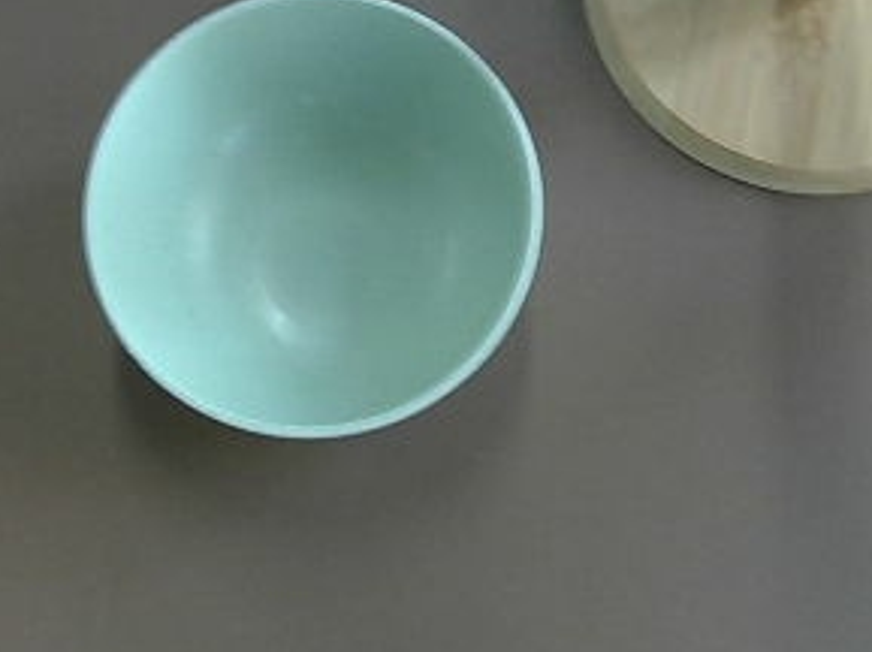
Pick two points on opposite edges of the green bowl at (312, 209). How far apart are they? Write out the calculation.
Physical size ≈ 13.3 cm
Opposite edges: (85, 212), (541, 212)
Size in the image = 541 - 85 = 456 px
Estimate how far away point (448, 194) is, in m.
0.44
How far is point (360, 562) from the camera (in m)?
0.44
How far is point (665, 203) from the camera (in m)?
0.45
